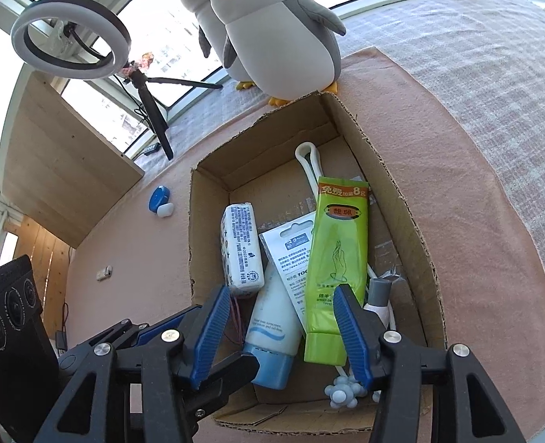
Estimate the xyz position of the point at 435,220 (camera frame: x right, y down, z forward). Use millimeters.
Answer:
(134, -1, 168)

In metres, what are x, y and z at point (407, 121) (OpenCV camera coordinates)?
(0.142, -0.107, 0.214)

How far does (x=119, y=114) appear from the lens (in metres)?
0.51

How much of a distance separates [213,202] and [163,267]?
149mm

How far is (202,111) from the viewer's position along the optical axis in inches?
18.79

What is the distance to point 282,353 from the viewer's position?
6.25 inches

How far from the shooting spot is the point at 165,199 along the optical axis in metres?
0.39

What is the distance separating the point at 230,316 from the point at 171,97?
55.3 cm

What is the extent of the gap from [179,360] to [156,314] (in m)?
0.29

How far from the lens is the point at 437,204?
0.17m

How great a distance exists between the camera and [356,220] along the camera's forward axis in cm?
18.2

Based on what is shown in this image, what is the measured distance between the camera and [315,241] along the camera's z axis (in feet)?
0.59

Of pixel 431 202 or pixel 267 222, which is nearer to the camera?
pixel 431 202

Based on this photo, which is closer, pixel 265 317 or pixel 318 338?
pixel 318 338

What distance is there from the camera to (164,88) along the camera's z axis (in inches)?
19.24

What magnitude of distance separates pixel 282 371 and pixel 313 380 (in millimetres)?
38

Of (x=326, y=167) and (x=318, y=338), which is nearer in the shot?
(x=318, y=338)
